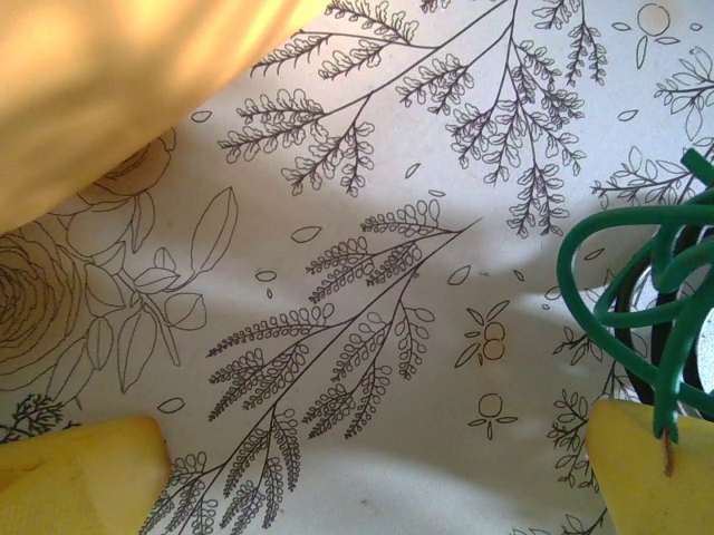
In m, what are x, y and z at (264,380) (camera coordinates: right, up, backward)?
(-0.021, -0.025, -0.096)

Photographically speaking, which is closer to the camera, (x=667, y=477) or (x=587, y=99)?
(x=667, y=477)

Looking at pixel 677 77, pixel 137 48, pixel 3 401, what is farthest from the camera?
pixel 677 77

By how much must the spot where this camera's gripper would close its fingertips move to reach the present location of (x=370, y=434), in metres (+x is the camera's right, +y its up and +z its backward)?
(0.000, -0.003, -0.003)

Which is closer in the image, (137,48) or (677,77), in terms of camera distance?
(137,48)

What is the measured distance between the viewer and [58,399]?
0.092m

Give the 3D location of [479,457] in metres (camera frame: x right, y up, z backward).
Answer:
(0.027, -0.043, -0.098)

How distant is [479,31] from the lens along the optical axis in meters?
0.109

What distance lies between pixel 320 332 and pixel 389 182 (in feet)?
0.127

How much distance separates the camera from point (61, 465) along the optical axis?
0.226ft

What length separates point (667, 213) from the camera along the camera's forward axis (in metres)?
0.071

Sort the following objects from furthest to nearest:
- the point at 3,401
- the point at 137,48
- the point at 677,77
the point at 677,77, the point at 3,401, the point at 137,48

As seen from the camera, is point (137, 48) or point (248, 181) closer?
point (137, 48)

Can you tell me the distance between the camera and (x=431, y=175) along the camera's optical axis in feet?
0.340

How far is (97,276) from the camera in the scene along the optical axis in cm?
9.5

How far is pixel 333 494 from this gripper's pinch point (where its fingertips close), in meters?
0.017

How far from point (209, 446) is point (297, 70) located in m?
0.088

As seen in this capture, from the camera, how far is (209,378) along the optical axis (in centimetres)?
9.5

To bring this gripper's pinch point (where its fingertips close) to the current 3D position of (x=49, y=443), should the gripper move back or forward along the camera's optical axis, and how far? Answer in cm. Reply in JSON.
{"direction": "back", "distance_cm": 1.7}

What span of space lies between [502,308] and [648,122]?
62 mm

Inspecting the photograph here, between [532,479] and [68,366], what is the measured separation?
0.348 ft

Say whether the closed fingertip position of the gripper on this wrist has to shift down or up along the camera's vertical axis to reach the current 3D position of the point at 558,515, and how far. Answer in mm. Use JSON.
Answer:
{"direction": "down", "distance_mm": 22}

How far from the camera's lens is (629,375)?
0.102 m

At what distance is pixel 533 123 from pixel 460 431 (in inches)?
3.01

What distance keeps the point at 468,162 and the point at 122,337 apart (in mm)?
89

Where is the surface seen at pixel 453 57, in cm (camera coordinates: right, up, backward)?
(2.3, 5.2, -10.7)

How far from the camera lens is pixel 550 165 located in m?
0.107
